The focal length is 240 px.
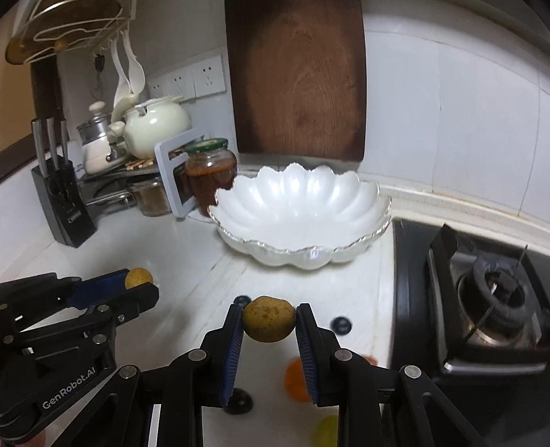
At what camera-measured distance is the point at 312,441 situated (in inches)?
5.21

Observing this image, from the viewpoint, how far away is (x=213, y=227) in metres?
0.434

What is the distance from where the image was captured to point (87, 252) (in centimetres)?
40.4

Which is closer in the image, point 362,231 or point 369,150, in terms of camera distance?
point 362,231

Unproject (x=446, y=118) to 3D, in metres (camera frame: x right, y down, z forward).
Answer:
(0.319, -0.206, 0.324)

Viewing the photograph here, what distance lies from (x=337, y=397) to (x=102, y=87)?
0.806 metres

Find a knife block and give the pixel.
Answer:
(62, 206)

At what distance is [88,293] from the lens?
4.62 inches

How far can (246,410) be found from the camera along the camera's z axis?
0.502 ft

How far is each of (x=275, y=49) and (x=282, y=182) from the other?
0.274 m

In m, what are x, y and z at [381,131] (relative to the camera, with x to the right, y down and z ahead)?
(0.203, -0.180, 0.397)

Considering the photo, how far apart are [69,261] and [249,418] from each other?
1.678 feet

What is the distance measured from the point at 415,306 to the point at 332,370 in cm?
23.6

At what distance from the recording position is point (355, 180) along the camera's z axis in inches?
16.86

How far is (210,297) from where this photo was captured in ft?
0.945

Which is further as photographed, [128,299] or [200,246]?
[200,246]

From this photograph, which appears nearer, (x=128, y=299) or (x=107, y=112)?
(x=128, y=299)

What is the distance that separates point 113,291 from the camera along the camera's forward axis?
0.136m
